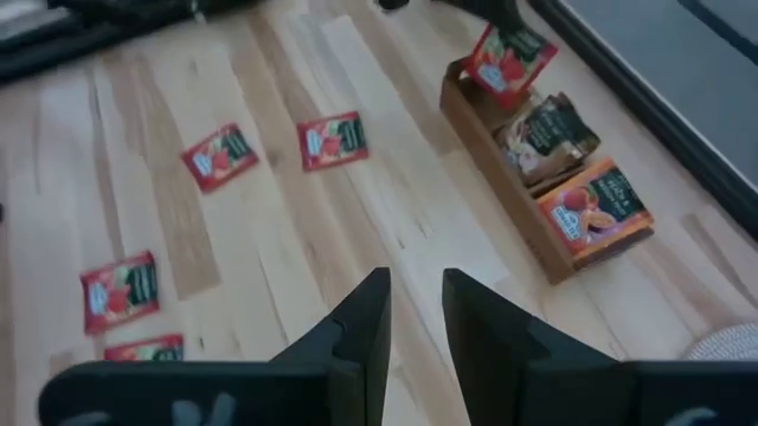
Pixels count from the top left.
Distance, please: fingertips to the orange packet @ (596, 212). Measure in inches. ~11.1in.
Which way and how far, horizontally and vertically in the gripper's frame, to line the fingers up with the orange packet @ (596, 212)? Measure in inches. Right 6.9in and down 2.3in.
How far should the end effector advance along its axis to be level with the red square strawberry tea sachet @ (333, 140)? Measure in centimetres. ~35.4cm.
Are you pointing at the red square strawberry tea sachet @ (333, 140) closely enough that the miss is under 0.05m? No.
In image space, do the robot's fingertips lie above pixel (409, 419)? Yes.
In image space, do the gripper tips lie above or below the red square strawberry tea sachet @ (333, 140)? Below.
